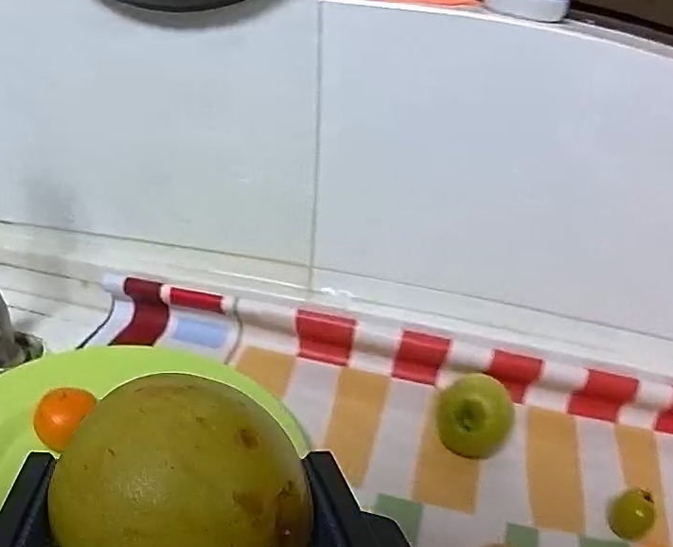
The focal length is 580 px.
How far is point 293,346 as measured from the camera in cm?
42.1

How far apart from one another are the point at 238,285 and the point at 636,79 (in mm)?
311

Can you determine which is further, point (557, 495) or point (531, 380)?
point (531, 380)

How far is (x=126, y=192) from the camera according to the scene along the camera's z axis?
1.365ft

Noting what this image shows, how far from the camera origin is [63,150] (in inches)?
16.14

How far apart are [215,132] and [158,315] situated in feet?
0.497

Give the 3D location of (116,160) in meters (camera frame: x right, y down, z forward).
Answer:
(-0.159, -0.086, 0.405)

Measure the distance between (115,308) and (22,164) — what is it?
0.145m

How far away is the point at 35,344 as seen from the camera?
40.9 centimetres

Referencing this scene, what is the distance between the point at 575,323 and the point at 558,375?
39 mm

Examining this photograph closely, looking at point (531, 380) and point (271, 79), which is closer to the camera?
point (271, 79)

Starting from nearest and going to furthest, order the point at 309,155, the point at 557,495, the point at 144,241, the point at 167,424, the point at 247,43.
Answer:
the point at 167,424 < the point at 557,495 < the point at 247,43 < the point at 309,155 < the point at 144,241

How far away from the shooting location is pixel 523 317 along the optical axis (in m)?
0.395

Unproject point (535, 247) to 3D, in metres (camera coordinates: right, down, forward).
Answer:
(0.133, -0.018, 0.373)

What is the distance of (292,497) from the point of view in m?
0.093

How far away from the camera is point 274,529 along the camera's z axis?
0.088 meters

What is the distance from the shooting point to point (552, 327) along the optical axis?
39.2 cm
